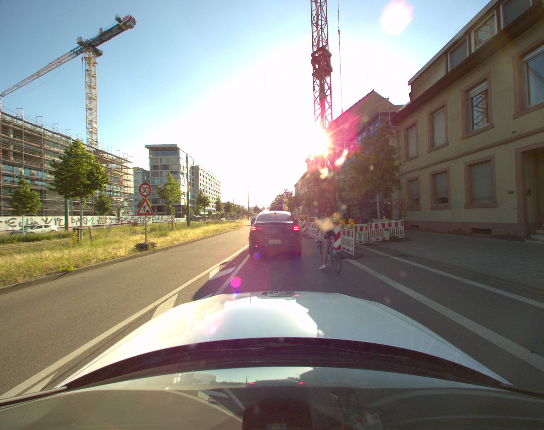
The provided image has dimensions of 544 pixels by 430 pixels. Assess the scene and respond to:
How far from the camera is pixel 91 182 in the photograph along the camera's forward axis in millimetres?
10892

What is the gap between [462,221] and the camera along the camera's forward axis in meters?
10.7

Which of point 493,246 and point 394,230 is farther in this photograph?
point 394,230

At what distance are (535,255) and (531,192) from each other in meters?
3.87

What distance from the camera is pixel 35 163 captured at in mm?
41499

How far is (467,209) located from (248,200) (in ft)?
218

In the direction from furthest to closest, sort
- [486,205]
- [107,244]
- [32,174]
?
[32,174] > [107,244] > [486,205]

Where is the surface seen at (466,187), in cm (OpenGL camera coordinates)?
(981, 133, -1045)

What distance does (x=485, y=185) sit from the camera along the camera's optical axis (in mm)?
9747

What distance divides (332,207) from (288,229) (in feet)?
31.8

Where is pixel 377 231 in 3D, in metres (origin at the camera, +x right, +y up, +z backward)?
(5.67, -0.98, -11.36)

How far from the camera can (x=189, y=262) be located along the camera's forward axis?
6783 millimetres

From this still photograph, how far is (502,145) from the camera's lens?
347 inches

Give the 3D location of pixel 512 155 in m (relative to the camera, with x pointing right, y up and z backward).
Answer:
(9.84, 2.39, -8.47)

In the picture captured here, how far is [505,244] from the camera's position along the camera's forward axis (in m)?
7.96

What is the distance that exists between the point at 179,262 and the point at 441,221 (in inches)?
555

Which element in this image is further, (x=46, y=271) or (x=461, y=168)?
(x=461, y=168)

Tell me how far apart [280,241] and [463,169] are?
10.7 meters

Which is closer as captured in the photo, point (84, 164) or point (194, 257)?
point (194, 257)

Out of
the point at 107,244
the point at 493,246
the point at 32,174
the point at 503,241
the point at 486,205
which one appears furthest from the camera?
the point at 32,174

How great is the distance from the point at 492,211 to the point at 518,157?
94.5 inches

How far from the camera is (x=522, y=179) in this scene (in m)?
8.22

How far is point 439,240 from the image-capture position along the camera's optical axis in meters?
9.64
